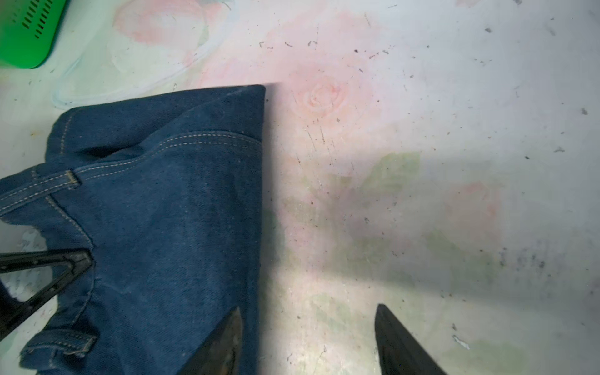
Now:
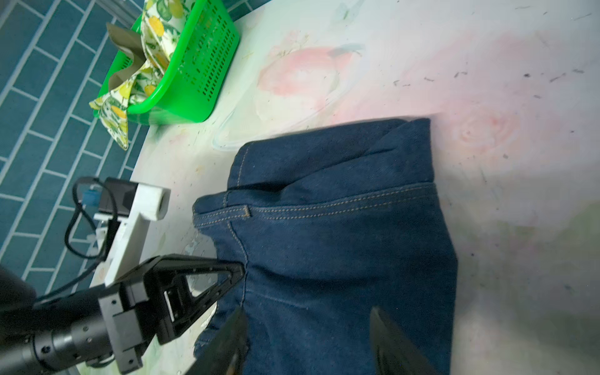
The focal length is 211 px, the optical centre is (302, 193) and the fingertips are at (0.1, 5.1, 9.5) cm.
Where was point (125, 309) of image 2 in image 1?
out of view
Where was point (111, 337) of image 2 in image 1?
out of view
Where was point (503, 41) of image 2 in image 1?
[343, 17]
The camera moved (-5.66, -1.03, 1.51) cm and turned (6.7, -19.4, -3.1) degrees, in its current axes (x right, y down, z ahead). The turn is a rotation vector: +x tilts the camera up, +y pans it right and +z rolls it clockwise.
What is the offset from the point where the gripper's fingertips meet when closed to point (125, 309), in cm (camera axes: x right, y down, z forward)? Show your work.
Match in image 1: out of view, so can't triangulate
Depth by eye: about 15.5 cm
Right of the camera: about -13.1 cm
Down from the camera: about 8.0 cm
From the fingertips = (right, down, depth) - fingertips = (-13.1, 8.0, 15.5) - (0.1, 5.1, 9.5) = (-13.2, 2.9, 6.0) cm
Between the fingers? no
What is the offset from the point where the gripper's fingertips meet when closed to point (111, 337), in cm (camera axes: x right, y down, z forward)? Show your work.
Match in image 1: out of view, so can't triangulate
Depth by eye: about 15.2 cm
Right of the camera: about -13.9 cm
Down from the camera: about 9.7 cm
From the fingertips = (right, down, depth) - fingertips = (-13.9, 9.7, 15.2) - (0.1, 5.1, 9.5) = (-14.0, 4.6, 5.7) cm
Between the fingers? no
